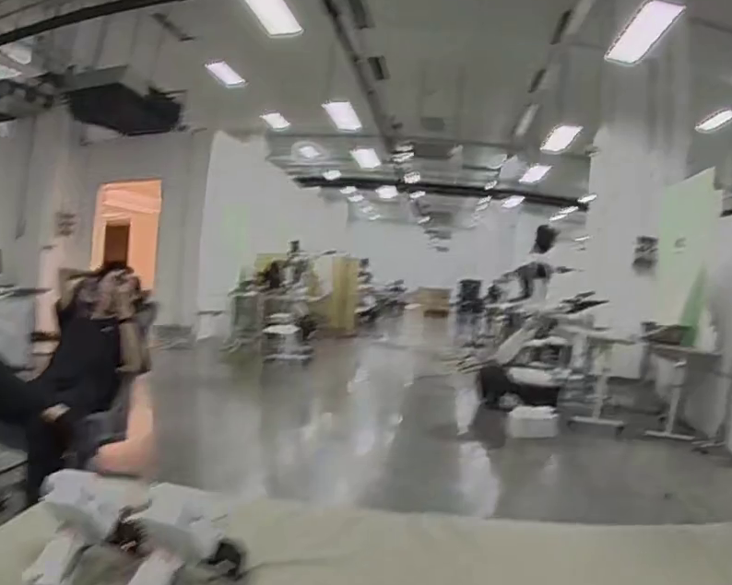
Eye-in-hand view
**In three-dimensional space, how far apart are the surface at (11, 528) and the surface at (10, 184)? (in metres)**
Roughly 7.15 metres

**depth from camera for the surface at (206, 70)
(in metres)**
Roughly 7.04 metres

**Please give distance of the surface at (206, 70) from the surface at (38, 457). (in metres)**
Roughly 6.89 metres

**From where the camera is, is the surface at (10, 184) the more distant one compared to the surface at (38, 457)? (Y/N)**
Y

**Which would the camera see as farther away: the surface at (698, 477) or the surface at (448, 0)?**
The surface at (448, 0)

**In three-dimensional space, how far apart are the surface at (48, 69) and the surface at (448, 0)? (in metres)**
Roughly 5.12 metres

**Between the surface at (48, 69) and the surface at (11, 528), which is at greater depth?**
The surface at (48, 69)

